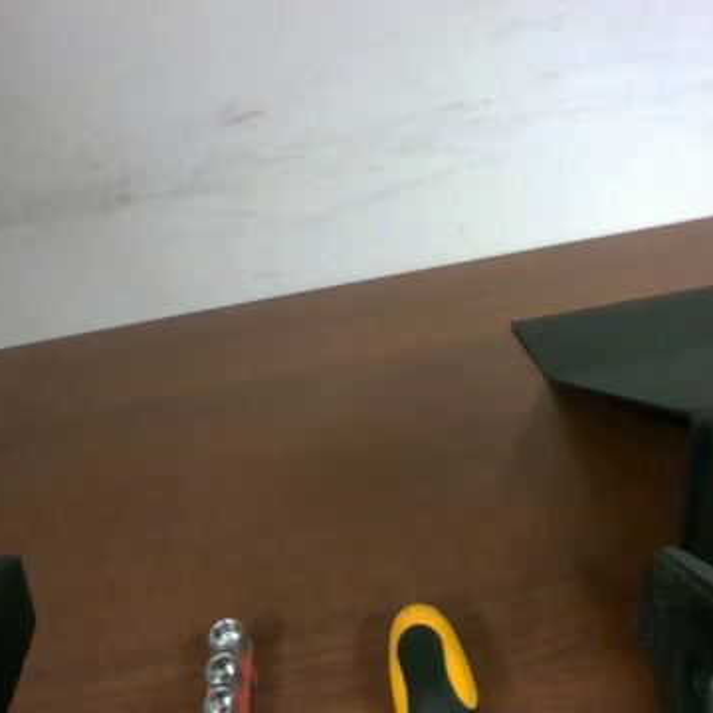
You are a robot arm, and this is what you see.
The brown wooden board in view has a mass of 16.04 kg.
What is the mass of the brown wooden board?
The brown wooden board has a mass of 16.04 kg.
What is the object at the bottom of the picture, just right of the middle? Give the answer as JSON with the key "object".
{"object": "yellow and black tool handle"}
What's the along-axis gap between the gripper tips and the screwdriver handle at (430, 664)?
3.6 inches
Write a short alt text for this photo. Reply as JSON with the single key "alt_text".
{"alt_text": "Wrist-camera view of a brown wooden surface beside a scuffed white wall, with items partly in view along the bottom edge"}
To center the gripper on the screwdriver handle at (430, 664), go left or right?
Right
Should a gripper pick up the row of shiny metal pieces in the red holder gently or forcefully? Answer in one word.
Gently
